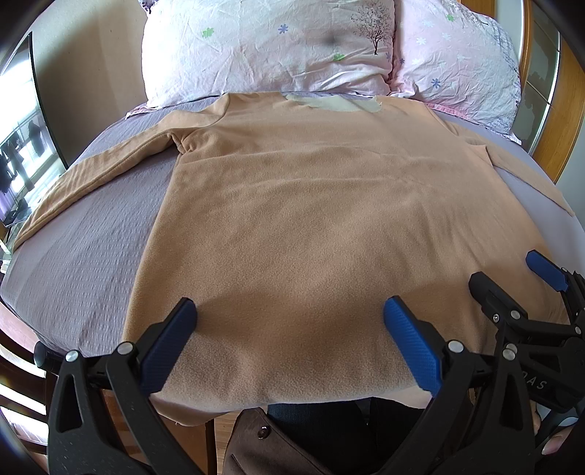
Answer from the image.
Am I right that the surface at (x=141, y=257) is closer to the camera than the surface at (x=410, y=137), or not?
Answer: yep
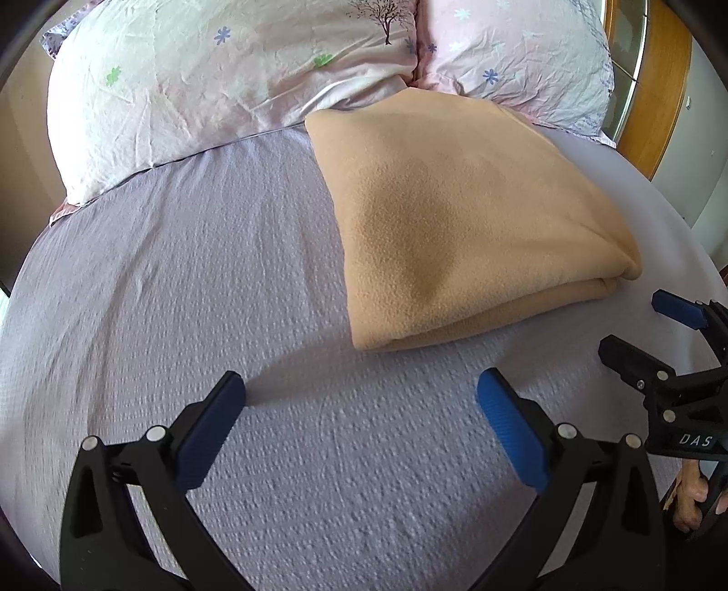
Am I right that the surface at (x=509, y=191) is closer to the camera than the surface at (x=429, y=109), or not?
Answer: yep
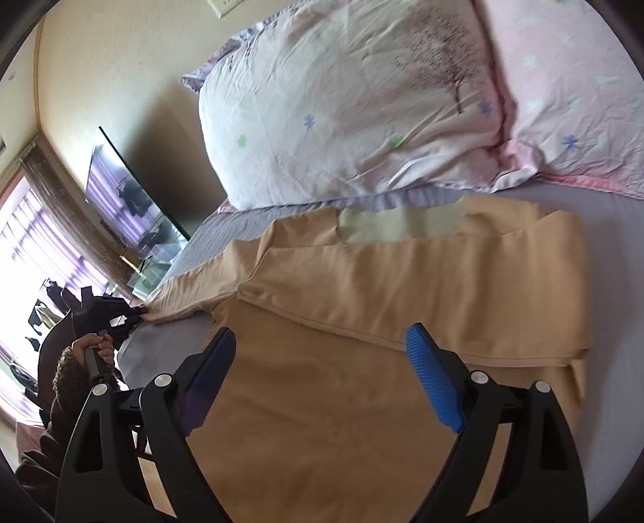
Am I right that the surface at (x=256, y=360) is closer to the camera than the surface at (x=328, y=126), or not?
Answer: yep
